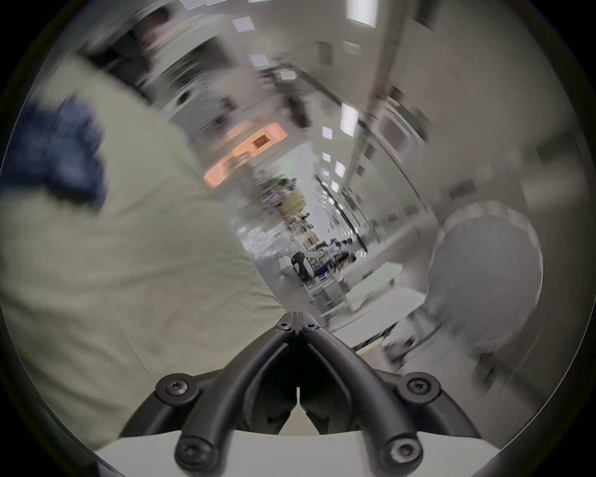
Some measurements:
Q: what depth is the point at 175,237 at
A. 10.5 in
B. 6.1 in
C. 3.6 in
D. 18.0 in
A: D
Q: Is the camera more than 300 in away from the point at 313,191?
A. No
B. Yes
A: A
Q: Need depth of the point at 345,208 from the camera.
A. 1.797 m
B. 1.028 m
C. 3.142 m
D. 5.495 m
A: D
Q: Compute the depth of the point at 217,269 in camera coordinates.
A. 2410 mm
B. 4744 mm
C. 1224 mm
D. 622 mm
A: D
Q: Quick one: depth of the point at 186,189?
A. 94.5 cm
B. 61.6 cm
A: B
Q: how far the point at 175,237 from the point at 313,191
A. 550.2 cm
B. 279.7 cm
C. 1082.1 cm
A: A
